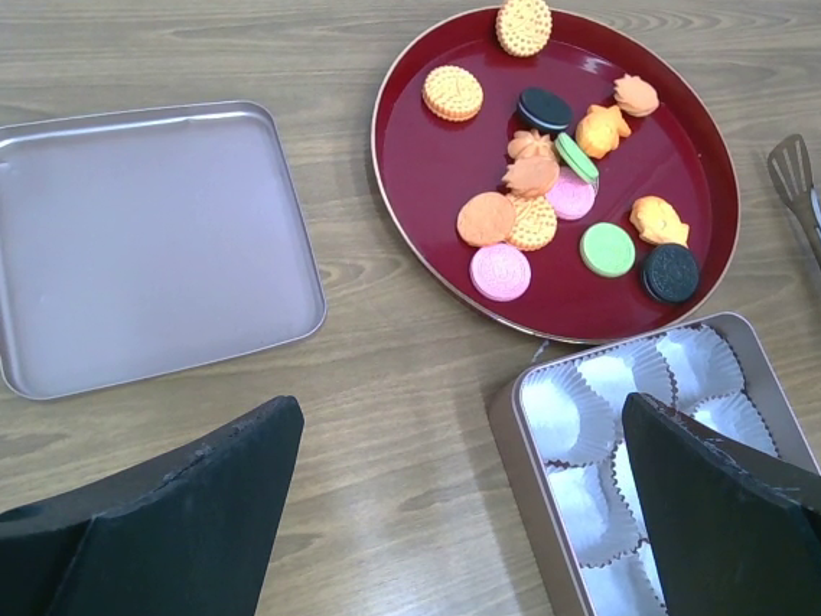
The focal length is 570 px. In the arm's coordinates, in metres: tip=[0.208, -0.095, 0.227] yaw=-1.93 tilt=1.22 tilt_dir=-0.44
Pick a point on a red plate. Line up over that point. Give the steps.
Red plate: at (435, 163)
Going straight down, the gripper lands at: (389, 483)
Offset right in the picture ≈ 0.026 m
Offset up in the picture ≈ 0.236 m
Picture right, in the arm's axes = (cos(yaw), sin(yaw)) = (cos(-1.93), sin(-1.93)) = (-0.352, -0.936)
Picture up, in the arm's axes = (-sin(yaw), cos(yaw)) = (0.936, -0.352)
Move = offset right × picture right + offset up × picture up = 0.026 × (-0.352, -0.936) + 0.236 × (0.936, -0.352) = (0.212, -0.107) m
New position = tip + move = (0.208, -0.095) + (0.212, -0.107) = (0.420, -0.202) m
Length of the move = √(0.212² + (-0.107)²) = 0.237 m
Lined up already (within 0.02 m)? 0.237 ≥ 0.02, so no
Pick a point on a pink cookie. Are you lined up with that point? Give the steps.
Pink cookie: at (501, 273)
Going straight down, the gripper lands at: (389, 483)
Offset right in the picture ≈ 0.073 m
Offset up in the picture ≈ 0.146 m
Picture right, in the arm's axes = (cos(yaw), sin(yaw)) = (cos(-1.93), sin(-1.93)) = (-0.352, -0.936)
Picture up, in the arm's axes = (-sin(yaw), cos(yaw)) = (0.936, -0.352)
Move = offset right × picture right + offset up × picture up = 0.073 × (-0.352, -0.936) + 0.146 × (0.936, -0.352) = (0.111, -0.120) m
New position = tip + move = (0.208, -0.095) + (0.111, -0.120) = (0.319, -0.215) m
Length of the move = √(0.111² + (-0.120)²) = 0.163 m
Lined up (within 0.02 m)? 0.163 ≥ 0.02, so no
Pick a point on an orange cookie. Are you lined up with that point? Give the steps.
Orange cookie: at (453, 93)
Going straight down, the gripper lands at: (389, 483)
Offset right in the picture ≈ 0.038 m
Offset up in the picture ≈ 0.295 m
Picture right, in the arm's axes = (cos(yaw), sin(yaw)) = (cos(-1.93), sin(-1.93)) = (-0.352, -0.936)
Picture up, in the arm's axes = (-sin(yaw), cos(yaw)) = (0.936, -0.352)
Move = offset right × picture right + offset up × picture up = 0.038 × (-0.352, -0.936) + 0.295 × (0.936, -0.352) = (0.263, -0.139) m
New position = tip + move = (0.208, -0.095) + (0.263, -0.139) = (0.471, -0.234) m
Length of the move = √(0.263² + (-0.139)²) = 0.297 m
Lined up (within 0.02 m)? 0.297 ≥ 0.02, so no
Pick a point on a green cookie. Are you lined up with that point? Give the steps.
Green cookie: at (608, 247)
Going straight down, the gripper lands at: (389, 483)
Offset right in the picture ≈ 0.159 m
Offset up in the picture ≈ 0.176 m
Picture right, in the arm's axes = (cos(yaw), sin(yaw)) = (cos(-1.93), sin(-1.93)) = (-0.352, -0.936)
Picture up, in the arm's axes = (-sin(yaw), cos(yaw)) = (0.936, -0.352)
Move = offset right × picture right + offset up × picture up = 0.159 × (-0.352, -0.936) + 0.176 × (0.936, -0.352) = (0.109, -0.211) m
New position = tip + move = (0.208, -0.095) + (0.109, -0.211) = (0.317, -0.306) m
Length of the move = √(0.109² + (-0.211)²) = 0.237 m
Lined up (within 0.02 m)? 0.237 ≥ 0.02, so no
